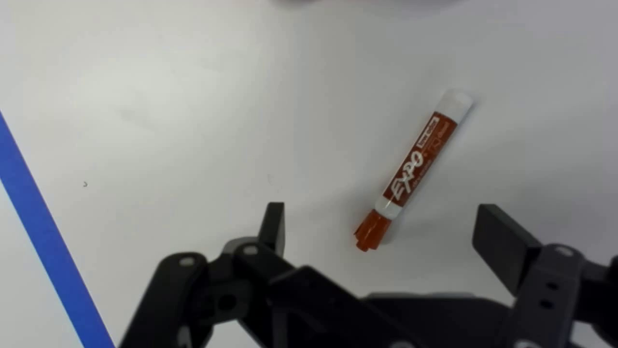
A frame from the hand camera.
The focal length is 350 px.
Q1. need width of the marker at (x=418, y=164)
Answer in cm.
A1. 1.7 cm

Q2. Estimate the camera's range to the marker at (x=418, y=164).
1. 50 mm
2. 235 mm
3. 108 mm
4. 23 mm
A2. 2

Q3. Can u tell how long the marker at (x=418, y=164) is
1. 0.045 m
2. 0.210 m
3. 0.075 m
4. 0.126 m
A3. 4

